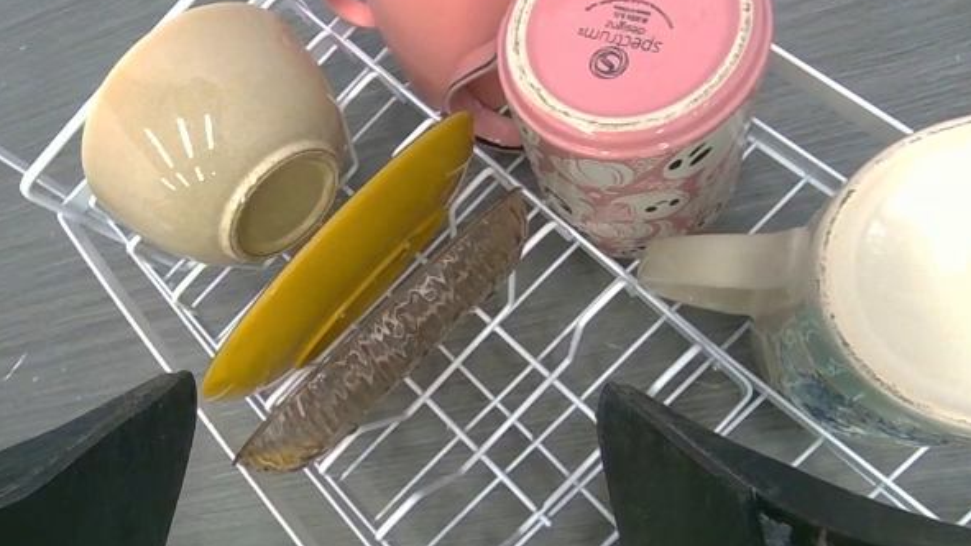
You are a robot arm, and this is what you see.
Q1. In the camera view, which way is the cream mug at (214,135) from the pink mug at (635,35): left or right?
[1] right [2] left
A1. 2

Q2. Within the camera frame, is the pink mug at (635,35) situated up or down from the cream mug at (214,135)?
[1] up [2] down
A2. 1

